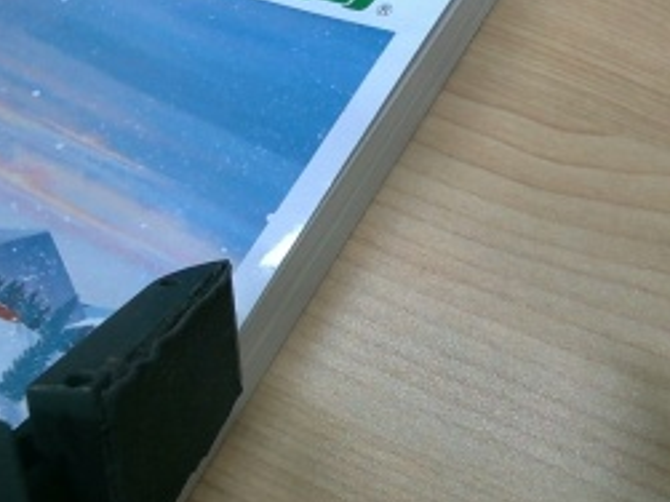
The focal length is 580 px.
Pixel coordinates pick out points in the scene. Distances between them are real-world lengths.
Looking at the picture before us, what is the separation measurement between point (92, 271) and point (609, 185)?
0.114 metres

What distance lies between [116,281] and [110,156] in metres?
0.032

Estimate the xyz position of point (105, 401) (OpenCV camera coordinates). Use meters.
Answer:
(-0.023, 0.015, 0.063)

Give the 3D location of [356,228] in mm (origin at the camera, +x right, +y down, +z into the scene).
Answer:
(5, -5, 137)

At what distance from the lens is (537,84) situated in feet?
0.477

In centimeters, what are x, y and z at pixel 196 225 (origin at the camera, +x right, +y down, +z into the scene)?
(-2.7, -0.5, 12.3)

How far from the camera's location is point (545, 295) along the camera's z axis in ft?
0.395

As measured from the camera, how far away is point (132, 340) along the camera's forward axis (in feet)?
0.234

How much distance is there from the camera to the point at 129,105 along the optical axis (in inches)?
5.60

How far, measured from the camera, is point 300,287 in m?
0.124

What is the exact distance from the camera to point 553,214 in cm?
12.8

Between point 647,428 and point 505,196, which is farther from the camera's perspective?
point 505,196

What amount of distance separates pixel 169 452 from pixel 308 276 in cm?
5.7

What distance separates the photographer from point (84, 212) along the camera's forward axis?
5.13 inches

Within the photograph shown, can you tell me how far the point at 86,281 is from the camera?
122 mm

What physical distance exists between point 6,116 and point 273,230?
0.076 meters

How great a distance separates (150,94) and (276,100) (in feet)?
0.101

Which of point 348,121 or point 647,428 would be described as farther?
point 348,121

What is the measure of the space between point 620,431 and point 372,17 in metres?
0.106

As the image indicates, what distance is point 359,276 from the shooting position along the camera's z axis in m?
0.131
